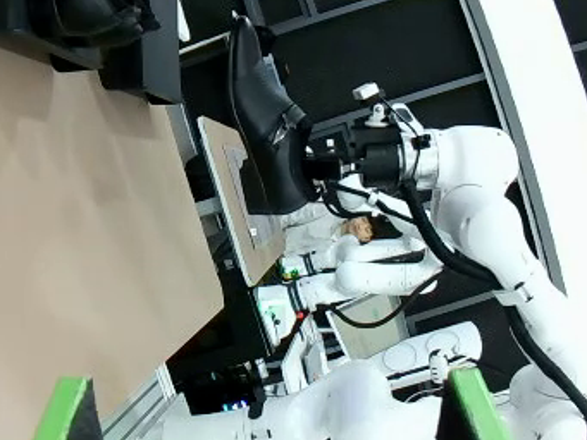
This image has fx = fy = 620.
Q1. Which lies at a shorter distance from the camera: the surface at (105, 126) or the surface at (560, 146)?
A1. surface at (105, 126)

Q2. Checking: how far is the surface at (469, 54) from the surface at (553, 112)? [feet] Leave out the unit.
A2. 3.0

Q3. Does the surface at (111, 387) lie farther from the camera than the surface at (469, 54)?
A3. no

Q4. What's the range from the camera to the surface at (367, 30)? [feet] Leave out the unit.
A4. 16.7

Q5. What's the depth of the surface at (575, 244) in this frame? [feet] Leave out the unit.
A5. 14.6

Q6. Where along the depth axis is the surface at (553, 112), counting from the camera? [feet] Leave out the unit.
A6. 14.6

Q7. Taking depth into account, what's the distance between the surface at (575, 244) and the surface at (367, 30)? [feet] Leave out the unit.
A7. 8.0

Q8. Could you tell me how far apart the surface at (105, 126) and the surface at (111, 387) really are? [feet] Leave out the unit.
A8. 1.3

